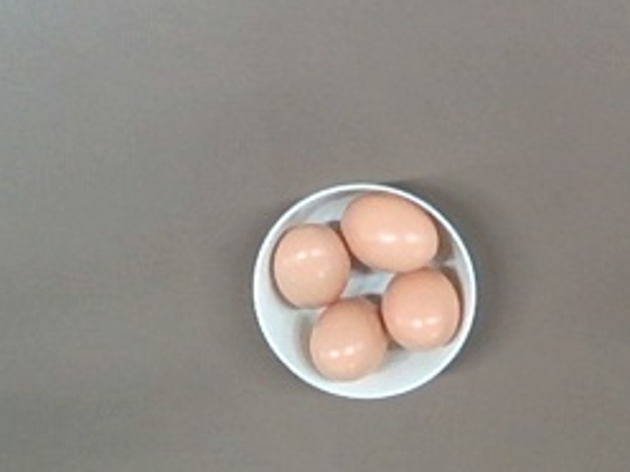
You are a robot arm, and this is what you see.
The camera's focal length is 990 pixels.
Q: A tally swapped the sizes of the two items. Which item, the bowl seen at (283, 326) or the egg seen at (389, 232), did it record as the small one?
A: the bowl
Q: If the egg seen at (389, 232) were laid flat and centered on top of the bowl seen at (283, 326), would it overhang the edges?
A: no
